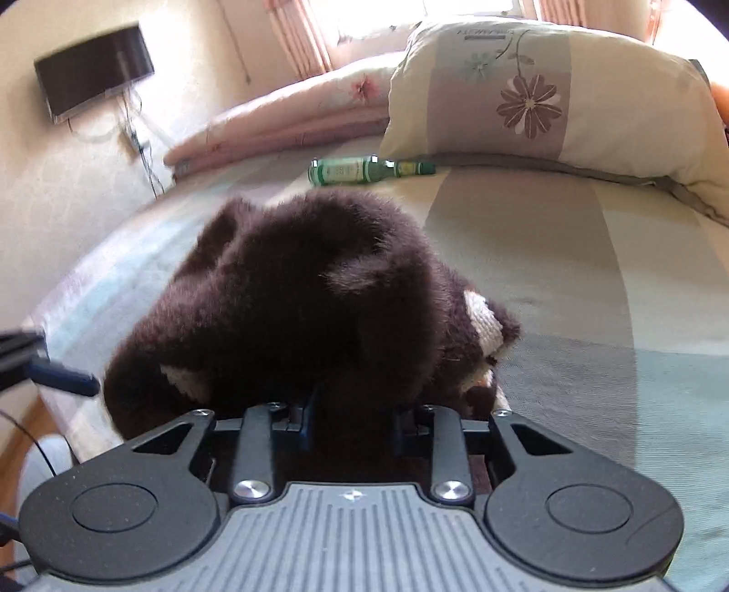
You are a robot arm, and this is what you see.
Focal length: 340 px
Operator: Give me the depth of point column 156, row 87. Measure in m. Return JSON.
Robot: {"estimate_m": 1.500}
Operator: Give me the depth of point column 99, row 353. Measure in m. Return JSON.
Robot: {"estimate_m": 0.421}
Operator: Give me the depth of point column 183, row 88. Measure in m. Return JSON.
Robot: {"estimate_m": 1.679}
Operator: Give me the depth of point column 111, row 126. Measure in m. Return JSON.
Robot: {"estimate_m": 1.331}
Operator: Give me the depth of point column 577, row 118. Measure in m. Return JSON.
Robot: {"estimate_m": 0.350}
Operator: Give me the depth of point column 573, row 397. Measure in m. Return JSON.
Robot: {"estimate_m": 0.195}
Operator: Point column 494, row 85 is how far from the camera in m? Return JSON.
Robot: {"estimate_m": 0.403}
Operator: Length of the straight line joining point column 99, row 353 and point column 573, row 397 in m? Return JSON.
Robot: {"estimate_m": 0.595}
